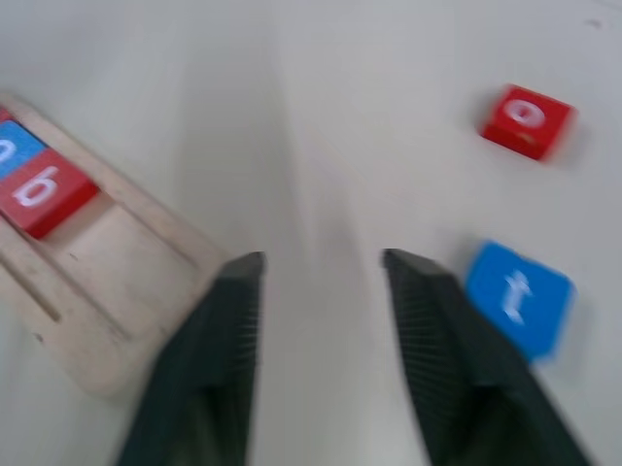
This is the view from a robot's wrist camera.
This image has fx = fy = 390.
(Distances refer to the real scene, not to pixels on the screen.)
Operator: What is the Euclidean distance between pixel <297, 162> and pixel <90, 380>?
Robot: about 115 mm
Operator: Which one's further back, pixel <86, 399> or pixel <429, 361>?
Robot: pixel <86, 399>
Operator: Are the camera and pixel <90, 380> separated by more than 220 mm? Write 1 for yes and 0 for no.
Robot: 0
